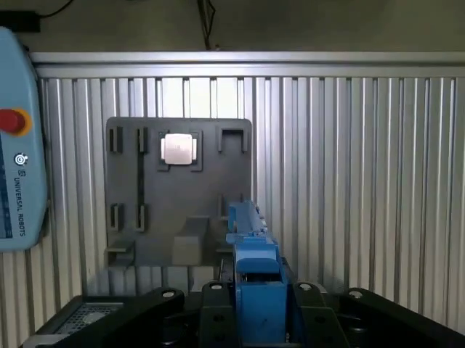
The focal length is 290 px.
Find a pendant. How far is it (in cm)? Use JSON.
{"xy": [16, 167], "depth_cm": 37.3}
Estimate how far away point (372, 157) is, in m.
0.425
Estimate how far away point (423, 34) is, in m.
1.241
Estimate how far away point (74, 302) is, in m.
0.396
